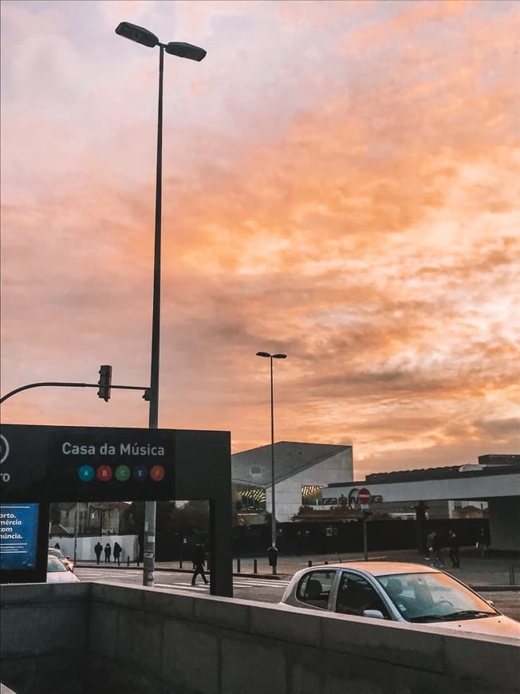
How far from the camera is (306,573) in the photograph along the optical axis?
30.1 feet

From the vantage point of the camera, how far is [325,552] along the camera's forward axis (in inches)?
2181

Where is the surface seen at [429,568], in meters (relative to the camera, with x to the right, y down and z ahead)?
(2.11, 2.75, 8.86)

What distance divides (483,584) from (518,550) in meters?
20.0

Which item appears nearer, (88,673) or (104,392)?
(88,673)

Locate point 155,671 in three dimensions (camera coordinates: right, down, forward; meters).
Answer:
(-1.20, 3.74, 8.23)

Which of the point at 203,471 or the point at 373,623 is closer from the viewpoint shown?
the point at 373,623

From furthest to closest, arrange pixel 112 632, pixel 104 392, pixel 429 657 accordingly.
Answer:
1. pixel 104 392
2. pixel 112 632
3. pixel 429 657

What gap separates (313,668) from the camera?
596 centimetres

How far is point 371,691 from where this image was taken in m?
5.40

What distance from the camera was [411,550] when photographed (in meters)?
55.9

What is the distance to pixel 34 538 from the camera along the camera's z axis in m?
9.45

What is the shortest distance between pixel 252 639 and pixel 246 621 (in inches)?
6.7

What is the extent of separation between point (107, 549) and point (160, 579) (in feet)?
74.3

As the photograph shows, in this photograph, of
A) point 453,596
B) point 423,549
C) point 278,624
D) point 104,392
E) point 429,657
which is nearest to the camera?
point 429,657

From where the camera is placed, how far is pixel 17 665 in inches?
380

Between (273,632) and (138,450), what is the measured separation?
158 inches

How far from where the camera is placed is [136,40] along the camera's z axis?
19.2 metres

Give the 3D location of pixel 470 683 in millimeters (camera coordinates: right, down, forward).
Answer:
(1369, 2190, 4641)

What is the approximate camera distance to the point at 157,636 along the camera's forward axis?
8266mm

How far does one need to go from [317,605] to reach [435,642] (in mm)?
3894

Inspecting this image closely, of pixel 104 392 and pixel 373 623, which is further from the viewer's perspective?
pixel 104 392

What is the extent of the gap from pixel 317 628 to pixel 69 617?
540cm
